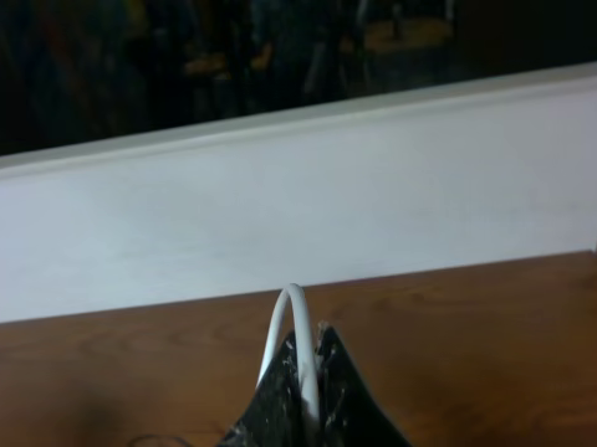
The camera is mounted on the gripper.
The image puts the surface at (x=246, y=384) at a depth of 71 cm.
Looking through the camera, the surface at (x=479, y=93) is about 67 cm away.
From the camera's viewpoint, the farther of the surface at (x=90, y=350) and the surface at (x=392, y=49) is the surface at (x=90, y=350).
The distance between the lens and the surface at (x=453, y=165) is 73 cm.
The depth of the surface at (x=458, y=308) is 77 cm.
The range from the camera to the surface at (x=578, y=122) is 69 cm.
